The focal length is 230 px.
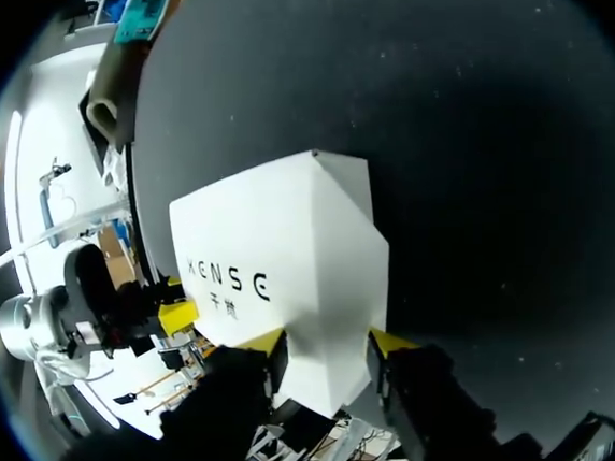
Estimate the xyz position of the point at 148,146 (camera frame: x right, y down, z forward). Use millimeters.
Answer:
(-357, -191, 387)

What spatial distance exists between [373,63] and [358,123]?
3.6 cm

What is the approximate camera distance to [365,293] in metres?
0.11

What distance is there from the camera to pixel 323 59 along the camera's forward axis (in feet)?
0.35

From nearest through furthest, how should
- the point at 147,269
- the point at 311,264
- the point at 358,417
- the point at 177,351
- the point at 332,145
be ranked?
the point at 311,264 → the point at 332,145 → the point at 358,417 → the point at 147,269 → the point at 177,351

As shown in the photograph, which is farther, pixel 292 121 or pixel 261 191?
pixel 292 121

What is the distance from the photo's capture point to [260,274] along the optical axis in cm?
11.5

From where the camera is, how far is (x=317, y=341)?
9.9 centimetres

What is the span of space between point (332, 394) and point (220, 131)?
0.23 m

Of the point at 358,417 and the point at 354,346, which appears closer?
the point at 354,346

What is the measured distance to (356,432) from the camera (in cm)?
64.1

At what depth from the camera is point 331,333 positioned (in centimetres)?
9.9

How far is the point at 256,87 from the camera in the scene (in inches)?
5.75

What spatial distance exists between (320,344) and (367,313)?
0.03 meters

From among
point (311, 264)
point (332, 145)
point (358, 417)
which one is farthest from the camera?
point (358, 417)

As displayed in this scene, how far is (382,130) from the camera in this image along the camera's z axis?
3.93 inches

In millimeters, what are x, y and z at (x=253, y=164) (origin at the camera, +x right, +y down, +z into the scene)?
(-42, -51, 166)

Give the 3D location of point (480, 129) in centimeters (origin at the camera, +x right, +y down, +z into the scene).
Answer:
(7.3, -4.6, 6.9)

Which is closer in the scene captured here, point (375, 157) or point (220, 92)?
point (375, 157)

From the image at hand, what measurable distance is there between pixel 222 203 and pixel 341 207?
0.245 feet

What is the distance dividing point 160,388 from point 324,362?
3375 millimetres

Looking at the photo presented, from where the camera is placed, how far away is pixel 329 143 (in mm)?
120

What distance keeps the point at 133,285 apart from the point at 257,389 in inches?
9.91
